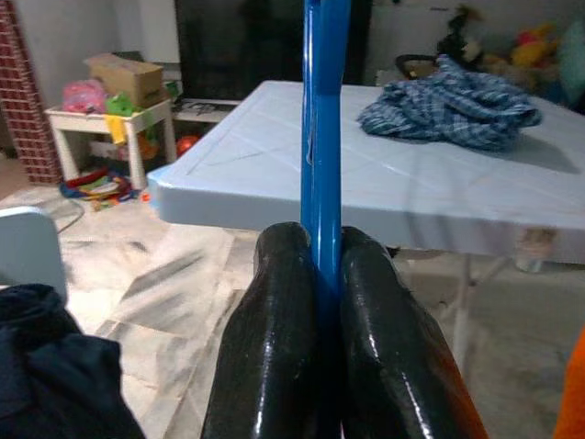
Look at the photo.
What's the camera's distance to pixel x=282, y=299?
Answer: 63 millimeters.
what is distance of pixel x=166, y=297 to the camera
Answer: 1261 millimeters.
Depth estimate for pixel x=83, y=420, please.
Answer: 312 millimeters.
dist pixel x=282, y=299 to pixel x=56, y=275?
Answer: 622 millimeters.
which of pixel x=56, y=275 and pixel x=522, y=395 does the camera see from farther away
Answer: Pixel x=522, y=395.
Let me know the depth of pixel x=489, y=144.
Answer: 527 millimeters.
Where along the depth axis is pixel x=192, y=364, counting from the camera?
Answer: 1033 millimeters.
